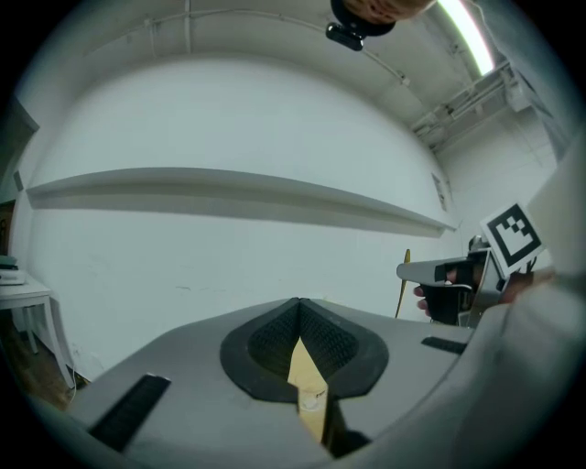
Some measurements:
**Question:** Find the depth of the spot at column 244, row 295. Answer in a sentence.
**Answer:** The spot at column 244, row 295 has a depth from the camera of 0.586 metres.

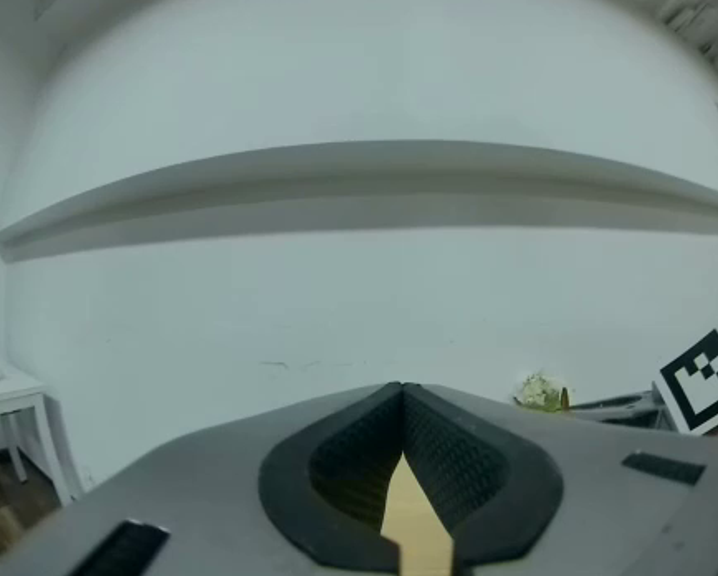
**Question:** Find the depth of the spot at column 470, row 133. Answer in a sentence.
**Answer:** The spot at column 470, row 133 has a depth from the camera of 0.454 metres.

